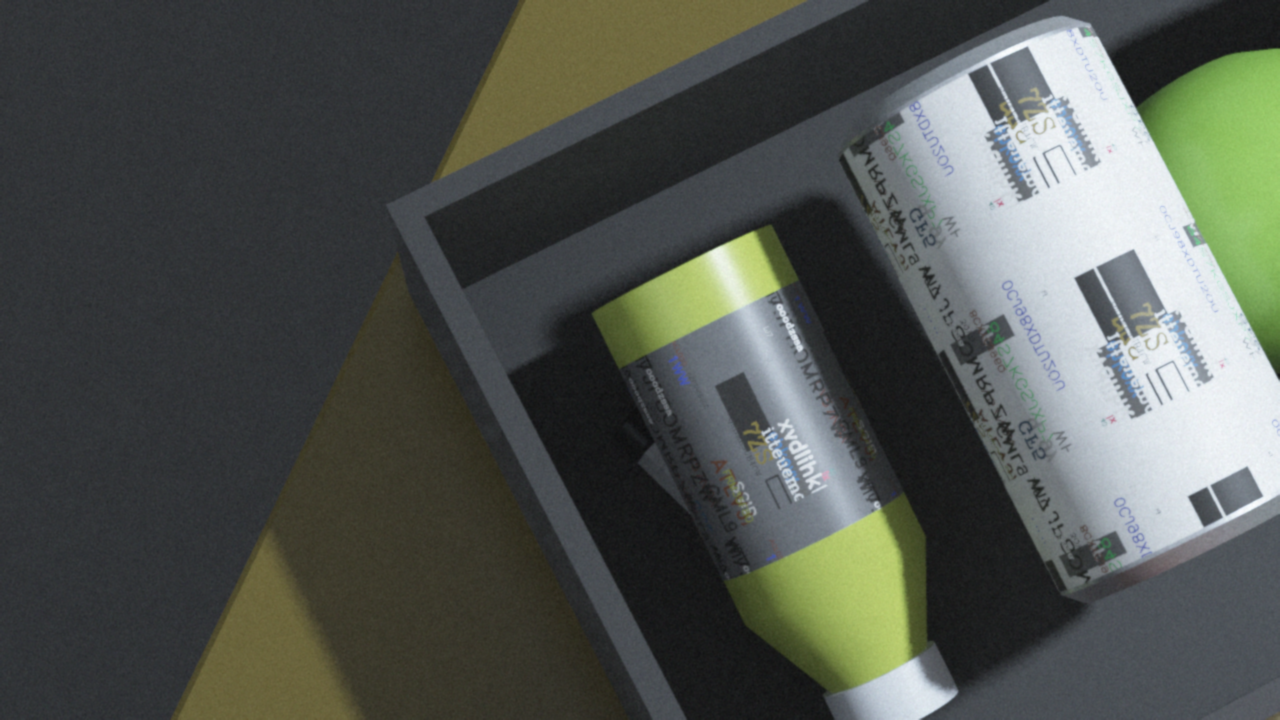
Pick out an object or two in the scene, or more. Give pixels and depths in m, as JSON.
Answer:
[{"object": "can", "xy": [1072, 305], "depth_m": 0.590}]

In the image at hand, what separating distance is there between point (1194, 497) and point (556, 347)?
18.7cm

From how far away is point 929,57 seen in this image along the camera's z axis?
2.367 ft

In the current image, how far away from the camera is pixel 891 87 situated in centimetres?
72.2

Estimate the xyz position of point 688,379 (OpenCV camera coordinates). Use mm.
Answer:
(11, 5, 634)

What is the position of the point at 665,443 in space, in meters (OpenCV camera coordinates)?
(0.006, 0.020, 0.645)

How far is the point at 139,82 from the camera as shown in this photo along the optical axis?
57.46 inches

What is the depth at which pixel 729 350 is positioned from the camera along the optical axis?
631mm

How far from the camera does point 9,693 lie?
137.6 centimetres

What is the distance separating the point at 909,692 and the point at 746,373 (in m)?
0.086

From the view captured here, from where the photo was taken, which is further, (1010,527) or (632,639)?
(1010,527)

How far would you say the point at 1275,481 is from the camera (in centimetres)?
58.9

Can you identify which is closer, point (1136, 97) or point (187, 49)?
point (1136, 97)

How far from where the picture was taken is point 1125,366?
0.588m

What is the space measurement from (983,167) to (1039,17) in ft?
0.476

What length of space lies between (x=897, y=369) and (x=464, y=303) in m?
0.131

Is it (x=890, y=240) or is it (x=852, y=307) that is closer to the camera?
(x=890, y=240)

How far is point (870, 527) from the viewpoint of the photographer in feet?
2.081
